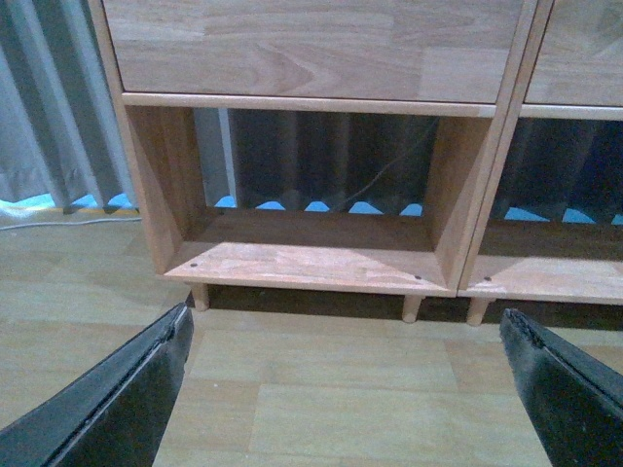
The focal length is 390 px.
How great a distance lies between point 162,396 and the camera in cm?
8.6

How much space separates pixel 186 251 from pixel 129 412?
809 millimetres

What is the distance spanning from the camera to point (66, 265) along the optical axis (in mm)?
957

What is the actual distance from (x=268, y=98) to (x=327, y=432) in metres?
0.533

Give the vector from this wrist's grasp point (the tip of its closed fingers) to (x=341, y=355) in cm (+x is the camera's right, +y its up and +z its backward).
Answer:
(5.0, -20.8, -66.3)

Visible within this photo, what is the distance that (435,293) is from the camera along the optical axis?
0.761 metres

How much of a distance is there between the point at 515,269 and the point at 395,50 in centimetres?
51.3

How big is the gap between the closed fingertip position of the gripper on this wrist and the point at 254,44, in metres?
0.517

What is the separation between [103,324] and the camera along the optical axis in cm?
80.7

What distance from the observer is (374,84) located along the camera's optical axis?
0.542 m

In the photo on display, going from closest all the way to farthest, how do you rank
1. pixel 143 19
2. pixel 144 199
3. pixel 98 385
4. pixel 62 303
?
1. pixel 98 385
2. pixel 143 19
3. pixel 144 199
4. pixel 62 303

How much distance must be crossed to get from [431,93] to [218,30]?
0.304m

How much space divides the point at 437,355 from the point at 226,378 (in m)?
0.410

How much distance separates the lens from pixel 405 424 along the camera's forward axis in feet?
2.130

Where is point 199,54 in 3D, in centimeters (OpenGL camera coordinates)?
(-15.6, 25.5, -53.6)

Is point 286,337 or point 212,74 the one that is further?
point 286,337

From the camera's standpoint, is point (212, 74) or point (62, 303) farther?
point (62, 303)

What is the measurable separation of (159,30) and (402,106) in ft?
1.144

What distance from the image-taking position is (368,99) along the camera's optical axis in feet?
1.814

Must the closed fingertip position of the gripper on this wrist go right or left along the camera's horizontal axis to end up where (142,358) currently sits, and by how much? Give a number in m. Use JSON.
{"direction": "left", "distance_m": 0.043}

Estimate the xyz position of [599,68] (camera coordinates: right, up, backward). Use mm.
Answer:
(387, 229, -518)

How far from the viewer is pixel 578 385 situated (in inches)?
2.98

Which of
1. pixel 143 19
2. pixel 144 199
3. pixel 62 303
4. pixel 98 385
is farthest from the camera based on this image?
pixel 62 303

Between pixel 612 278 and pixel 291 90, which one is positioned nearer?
pixel 291 90

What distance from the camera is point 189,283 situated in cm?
89.6

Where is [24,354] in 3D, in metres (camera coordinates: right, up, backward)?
(-0.555, -0.224, -0.745)

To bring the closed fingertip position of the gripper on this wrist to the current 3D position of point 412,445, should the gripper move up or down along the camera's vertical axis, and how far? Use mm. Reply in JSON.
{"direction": "down", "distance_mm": 310}
